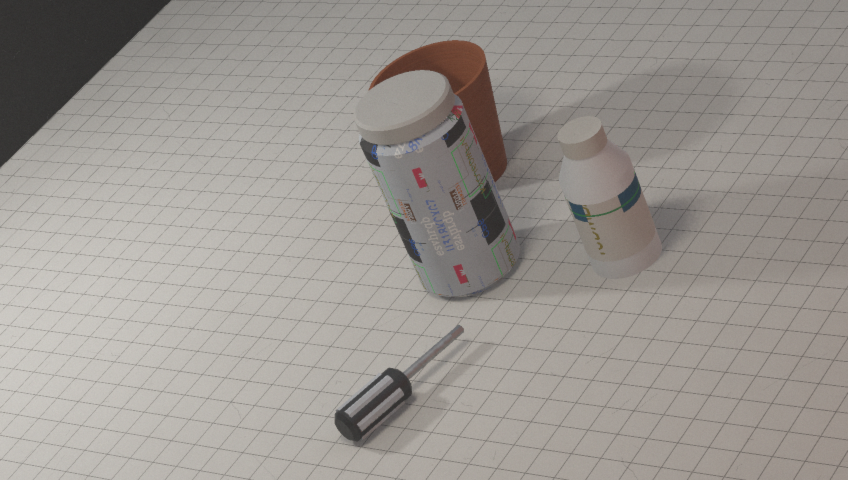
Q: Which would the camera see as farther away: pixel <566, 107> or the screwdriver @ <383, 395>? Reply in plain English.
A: The farther one is pixel <566, 107>.
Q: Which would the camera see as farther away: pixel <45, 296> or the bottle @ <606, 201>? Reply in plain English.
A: The farther one is pixel <45, 296>.
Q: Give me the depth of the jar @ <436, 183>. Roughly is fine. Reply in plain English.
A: 5 feet from the camera.
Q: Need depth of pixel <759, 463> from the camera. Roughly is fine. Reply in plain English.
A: The camera is 5 feet from pixel <759, 463>.
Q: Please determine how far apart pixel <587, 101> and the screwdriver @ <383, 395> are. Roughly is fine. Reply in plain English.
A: They're about 1 foot apart.
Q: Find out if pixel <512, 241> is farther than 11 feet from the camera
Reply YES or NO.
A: NO
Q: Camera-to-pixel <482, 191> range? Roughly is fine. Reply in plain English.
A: Pixel <482, 191> sits about 5 feet away.
